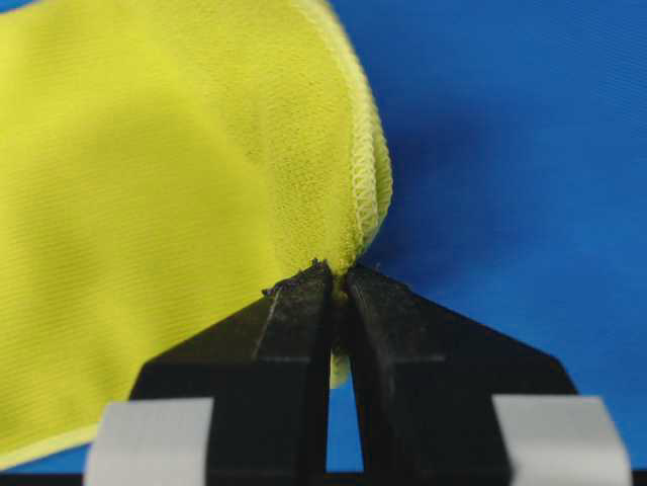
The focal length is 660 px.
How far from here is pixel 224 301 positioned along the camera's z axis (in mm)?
219

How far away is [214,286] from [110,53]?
0.083 meters

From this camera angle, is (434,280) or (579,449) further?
(434,280)

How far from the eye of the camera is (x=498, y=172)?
0.247 m

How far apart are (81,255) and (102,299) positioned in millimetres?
16

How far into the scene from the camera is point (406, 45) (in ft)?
0.816

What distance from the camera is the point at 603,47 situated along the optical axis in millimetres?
256

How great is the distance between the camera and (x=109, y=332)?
214mm

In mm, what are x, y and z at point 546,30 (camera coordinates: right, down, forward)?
(88, -86, 255)

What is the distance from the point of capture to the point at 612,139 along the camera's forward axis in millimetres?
252

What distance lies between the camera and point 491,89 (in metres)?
0.252

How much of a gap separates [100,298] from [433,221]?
4.66 inches

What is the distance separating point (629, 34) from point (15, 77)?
226 mm

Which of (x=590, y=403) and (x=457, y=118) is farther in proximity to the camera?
(x=457, y=118)

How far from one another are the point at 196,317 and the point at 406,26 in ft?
0.439

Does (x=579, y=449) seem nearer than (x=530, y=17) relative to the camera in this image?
Yes

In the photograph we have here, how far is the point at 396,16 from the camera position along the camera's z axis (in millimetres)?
249

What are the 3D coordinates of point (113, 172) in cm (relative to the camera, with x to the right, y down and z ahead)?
(-6.7, -2.6, 21.3)

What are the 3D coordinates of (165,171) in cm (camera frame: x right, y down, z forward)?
(-5.0, -2.6, 21.4)

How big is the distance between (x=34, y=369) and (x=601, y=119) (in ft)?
0.731

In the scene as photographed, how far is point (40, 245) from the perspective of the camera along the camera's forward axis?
0.211m
